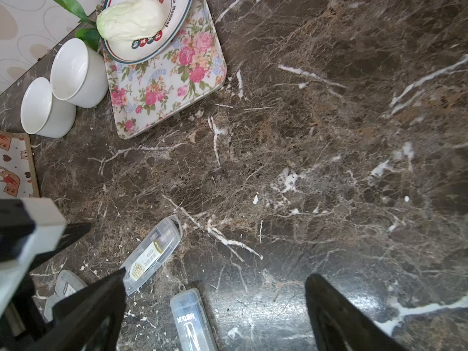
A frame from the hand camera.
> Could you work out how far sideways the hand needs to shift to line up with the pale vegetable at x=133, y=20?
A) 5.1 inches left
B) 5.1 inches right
A
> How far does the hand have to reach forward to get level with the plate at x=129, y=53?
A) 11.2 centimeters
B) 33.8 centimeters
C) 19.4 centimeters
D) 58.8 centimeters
B
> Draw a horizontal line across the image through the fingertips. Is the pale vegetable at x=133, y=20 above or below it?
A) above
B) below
A
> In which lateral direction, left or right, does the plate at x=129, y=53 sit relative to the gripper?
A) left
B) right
A
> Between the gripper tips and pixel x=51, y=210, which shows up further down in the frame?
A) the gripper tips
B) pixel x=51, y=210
A
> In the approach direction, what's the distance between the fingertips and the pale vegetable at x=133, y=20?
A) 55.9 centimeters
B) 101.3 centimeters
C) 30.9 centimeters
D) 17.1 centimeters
C
